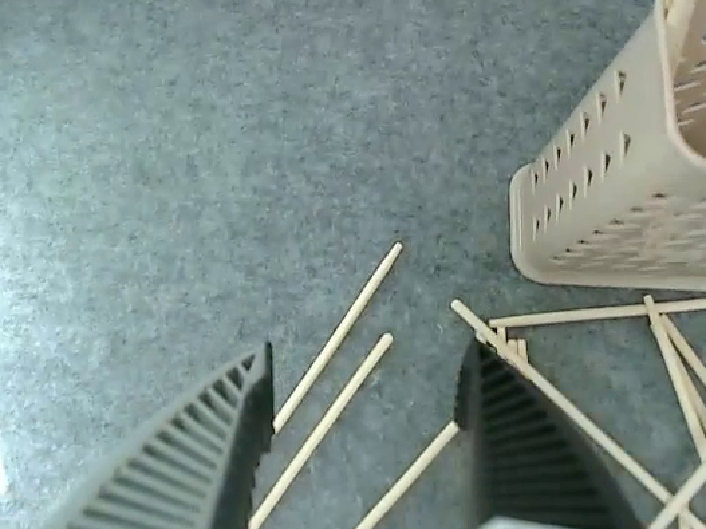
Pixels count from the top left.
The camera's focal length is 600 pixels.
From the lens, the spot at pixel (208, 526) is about 3.2 in away.
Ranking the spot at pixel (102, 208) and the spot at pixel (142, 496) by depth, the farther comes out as the spot at pixel (102, 208).
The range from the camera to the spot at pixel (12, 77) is 14.1 in.
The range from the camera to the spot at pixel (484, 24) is 15.2 in.
